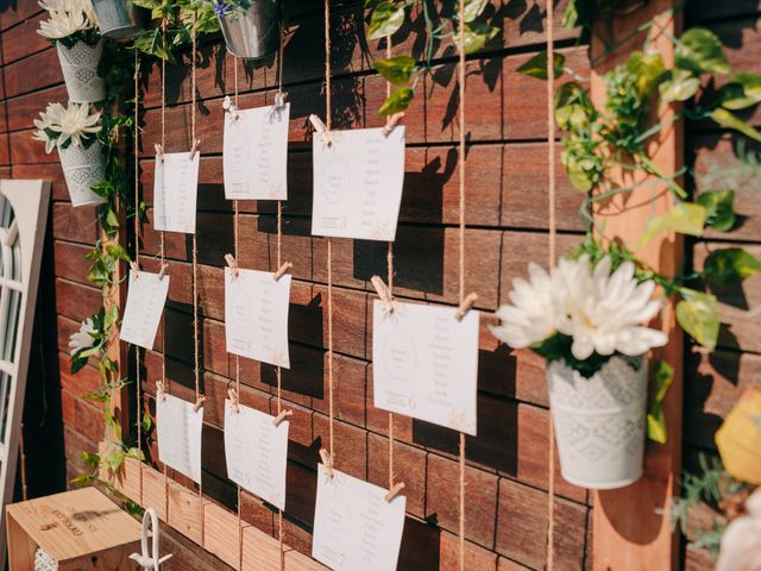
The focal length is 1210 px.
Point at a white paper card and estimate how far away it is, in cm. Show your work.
Pixel: (426, 363)
Edges: (394, 302), (466, 433)
Apparent span = sqrt((466 - 394)^2 + (433 - 302)^2) = 149 px
Physical span: about 18.7 cm
Distance = focal length * physical span / apparent span = 1210 * 18.7 / 149 = 151.9 cm
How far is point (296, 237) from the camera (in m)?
1.845
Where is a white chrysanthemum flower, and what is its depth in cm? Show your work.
Pixel: (605, 309)
Edges: (558, 273), (659, 346)
Apparent span = sqrt((659 - 558)^2 + (346 - 273)^2) = 125 px
Physical span: about 12.7 cm
Distance = focal length * physical span / apparent span = 1210 * 12.7 / 125 = 122.9 cm
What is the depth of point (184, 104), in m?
2.119
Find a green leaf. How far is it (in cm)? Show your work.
Pixel: (677, 221)
Edges: (642, 232), (706, 212)
Apparent span = sqrt((706 - 642)^2 + (232 - 212)^2) = 67 px
Physical span: about 6.9 cm
Distance = focal length * physical span / apparent span = 1210 * 6.9 / 67 = 124.6 cm
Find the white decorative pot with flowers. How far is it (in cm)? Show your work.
Pixel: (590, 362)
Edges: (571, 259), (611, 488)
Apparent span = sqrt((611 - 571)^2 + (488 - 259)^2) = 232 px
Physical span: about 23.9 cm
Distance = focal length * physical span / apparent span = 1210 * 23.9 / 232 = 124.7 cm
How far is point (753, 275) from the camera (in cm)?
123.4
